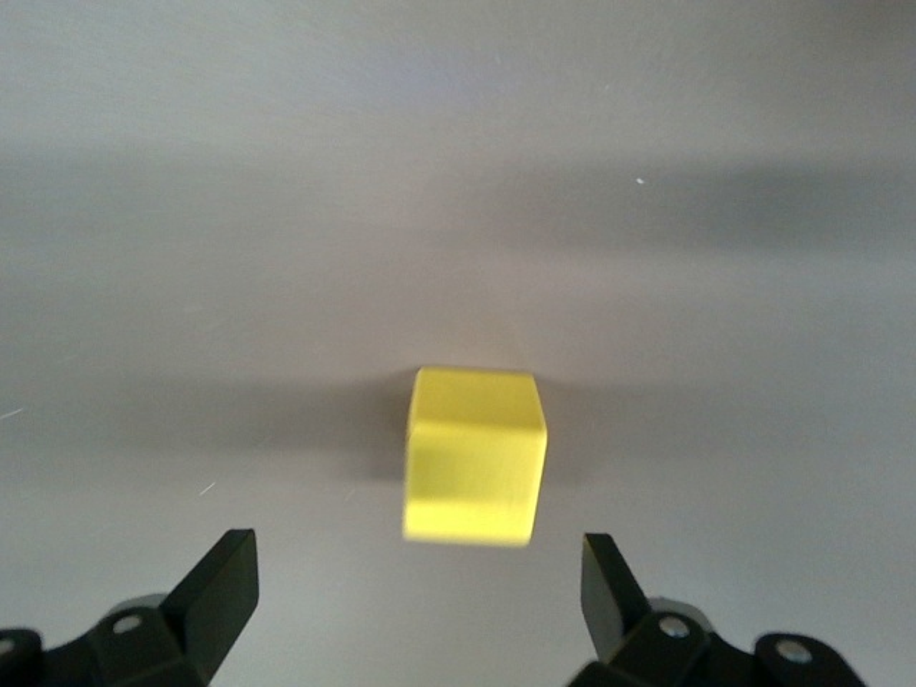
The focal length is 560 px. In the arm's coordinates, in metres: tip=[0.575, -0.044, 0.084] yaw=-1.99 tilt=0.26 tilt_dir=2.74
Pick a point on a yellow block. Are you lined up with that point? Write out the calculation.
Yellow block: at (475, 425)
Spot straight below the gripper: (430, 469)
Gap right in the picture ~ 0.017 m
Gap up in the picture ~ 0.015 m
Picture right, in the arm's axes = (cos(yaw), sin(yaw)) = (cos(-1.99), sin(-1.99)) = (-0.407, -0.913)
Picture up, in the arm's axes = (-sin(yaw), cos(yaw)) = (0.913, -0.407)
Move = gap right * picture right + gap up * picture up = 0.017 * (-0.407, -0.913) + 0.015 * (0.913, -0.407) = (0.007, -0.022) m
New position = tip + move = (0.575, -0.044) + (0.007, -0.022) = (0.582, -0.066) m
Distance to move = sqrt(0.007**2 + (-0.022)**2) = 0.023 m
Lined up (within 0.02 m)? 0.023 >= 0.02, so no
